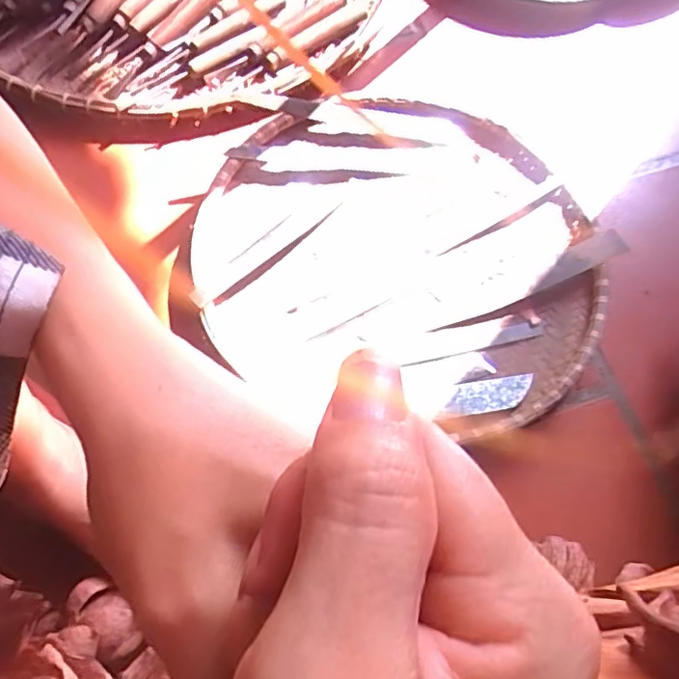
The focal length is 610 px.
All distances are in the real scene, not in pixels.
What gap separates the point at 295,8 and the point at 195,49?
0.356 ft

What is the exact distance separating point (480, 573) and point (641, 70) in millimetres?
776

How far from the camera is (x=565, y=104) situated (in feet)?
2.50

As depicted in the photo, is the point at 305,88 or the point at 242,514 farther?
the point at 305,88

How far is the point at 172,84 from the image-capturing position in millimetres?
572

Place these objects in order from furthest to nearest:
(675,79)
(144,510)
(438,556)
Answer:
(675,79) > (144,510) > (438,556)

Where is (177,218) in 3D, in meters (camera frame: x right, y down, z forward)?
(-0.145, -0.109, 0.548)

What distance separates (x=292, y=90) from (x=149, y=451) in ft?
1.62

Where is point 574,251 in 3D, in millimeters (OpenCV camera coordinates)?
(197, -74, 513)

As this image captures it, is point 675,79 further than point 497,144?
Yes

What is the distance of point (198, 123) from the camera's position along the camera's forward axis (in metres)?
0.56

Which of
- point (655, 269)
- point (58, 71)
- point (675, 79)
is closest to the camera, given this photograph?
point (655, 269)

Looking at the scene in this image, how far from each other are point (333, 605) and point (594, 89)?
2.603ft

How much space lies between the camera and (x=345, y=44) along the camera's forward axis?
1.885ft

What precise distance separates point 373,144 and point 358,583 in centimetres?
52.5

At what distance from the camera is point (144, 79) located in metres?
0.58

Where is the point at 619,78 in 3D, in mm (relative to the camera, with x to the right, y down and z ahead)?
(330, -307, 718)

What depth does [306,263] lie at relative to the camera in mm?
524

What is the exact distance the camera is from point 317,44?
586 millimetres

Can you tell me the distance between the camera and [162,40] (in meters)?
0.56

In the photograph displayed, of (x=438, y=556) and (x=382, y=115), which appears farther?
(x=382, y=115)

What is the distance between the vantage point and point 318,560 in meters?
0.09

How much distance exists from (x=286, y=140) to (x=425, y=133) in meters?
0.13
